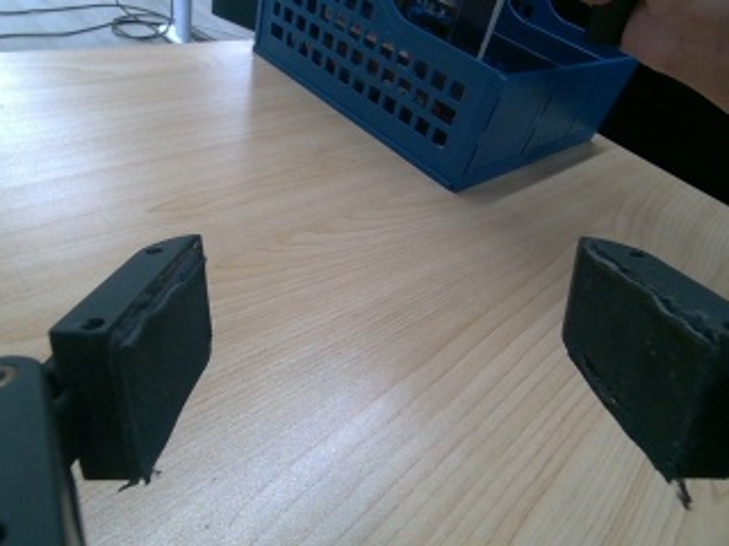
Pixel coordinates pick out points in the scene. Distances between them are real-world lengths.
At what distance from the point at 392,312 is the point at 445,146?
0.512ft

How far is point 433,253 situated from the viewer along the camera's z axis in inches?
12.03

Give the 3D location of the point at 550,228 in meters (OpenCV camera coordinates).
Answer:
(0.136, -0.033, 0.364)

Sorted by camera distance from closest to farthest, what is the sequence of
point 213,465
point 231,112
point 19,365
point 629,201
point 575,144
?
1. point 19,365
2. point 213,465
3. point 231,112
4. point 629,201
5. point 575,144

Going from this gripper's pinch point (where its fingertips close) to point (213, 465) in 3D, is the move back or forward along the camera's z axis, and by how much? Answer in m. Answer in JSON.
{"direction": "forward", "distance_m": 0.070}

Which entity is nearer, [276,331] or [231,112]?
[276,331]

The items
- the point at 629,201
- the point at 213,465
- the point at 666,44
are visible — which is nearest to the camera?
the point at 213,465

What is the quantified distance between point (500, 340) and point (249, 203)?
164mm

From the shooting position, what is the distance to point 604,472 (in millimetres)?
219

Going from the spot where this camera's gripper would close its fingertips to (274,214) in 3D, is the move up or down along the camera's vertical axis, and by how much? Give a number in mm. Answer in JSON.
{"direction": "up", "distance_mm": 30}

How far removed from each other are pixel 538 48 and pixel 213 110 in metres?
0.327

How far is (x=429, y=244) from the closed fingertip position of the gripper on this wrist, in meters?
0.207

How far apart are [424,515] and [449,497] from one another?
0.045 ft

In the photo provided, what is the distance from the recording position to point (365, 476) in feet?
0.621

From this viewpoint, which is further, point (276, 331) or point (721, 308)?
point (276, 331)

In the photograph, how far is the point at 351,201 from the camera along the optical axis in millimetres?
325

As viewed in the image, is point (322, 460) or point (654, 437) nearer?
point (654, 437)

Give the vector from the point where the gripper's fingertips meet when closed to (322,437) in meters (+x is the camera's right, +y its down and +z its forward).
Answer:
(-0.020, 0.070, 0.089)

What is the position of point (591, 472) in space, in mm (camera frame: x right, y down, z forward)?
(99, 87, 217)

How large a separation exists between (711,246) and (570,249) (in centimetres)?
15.3

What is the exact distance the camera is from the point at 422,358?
24.0 centimetres

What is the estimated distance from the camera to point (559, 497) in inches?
8.02

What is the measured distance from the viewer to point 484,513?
0.625 ft

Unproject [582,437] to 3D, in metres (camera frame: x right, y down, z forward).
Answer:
(0.101, 0.077, 0.229)

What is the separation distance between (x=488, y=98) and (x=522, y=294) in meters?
0.131

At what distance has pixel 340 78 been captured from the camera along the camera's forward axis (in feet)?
1.339

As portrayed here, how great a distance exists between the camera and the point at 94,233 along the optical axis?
24.6 cm
